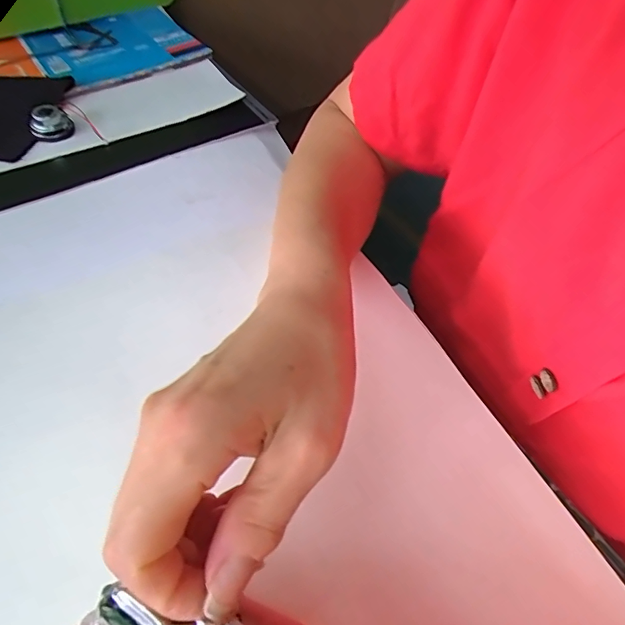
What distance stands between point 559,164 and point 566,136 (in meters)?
0.012

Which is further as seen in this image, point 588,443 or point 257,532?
point 588,443

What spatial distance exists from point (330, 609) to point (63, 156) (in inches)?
16.45

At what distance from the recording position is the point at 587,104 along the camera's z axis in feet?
0.663

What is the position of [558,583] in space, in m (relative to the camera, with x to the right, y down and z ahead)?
(0.117, 0.128, 0.225)

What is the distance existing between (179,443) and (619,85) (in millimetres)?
214

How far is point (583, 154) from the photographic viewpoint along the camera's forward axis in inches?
8.13

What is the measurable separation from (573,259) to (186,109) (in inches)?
21.08

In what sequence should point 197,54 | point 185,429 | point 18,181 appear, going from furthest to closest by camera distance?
1. point 197,54
2. point 18,181
3. point 185,429

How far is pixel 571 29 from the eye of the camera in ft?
0.663

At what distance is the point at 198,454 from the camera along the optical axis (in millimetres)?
143

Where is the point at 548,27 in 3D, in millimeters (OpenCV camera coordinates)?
(105, -127, 211)

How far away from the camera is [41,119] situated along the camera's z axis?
427 mm

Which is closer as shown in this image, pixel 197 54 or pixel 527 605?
pixel 527 605

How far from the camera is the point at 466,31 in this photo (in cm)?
24.8

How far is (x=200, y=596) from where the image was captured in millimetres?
154

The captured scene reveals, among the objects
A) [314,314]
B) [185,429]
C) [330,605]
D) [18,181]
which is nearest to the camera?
[185,429]

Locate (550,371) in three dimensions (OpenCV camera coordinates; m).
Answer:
(0.121, 0.030, 0.242)

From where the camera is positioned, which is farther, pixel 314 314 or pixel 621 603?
pixel 621 603

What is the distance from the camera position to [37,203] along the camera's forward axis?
0.390 m

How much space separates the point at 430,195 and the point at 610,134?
33.8cm

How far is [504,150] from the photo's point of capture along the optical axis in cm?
25.4

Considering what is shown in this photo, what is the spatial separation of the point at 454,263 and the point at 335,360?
178 millimetres
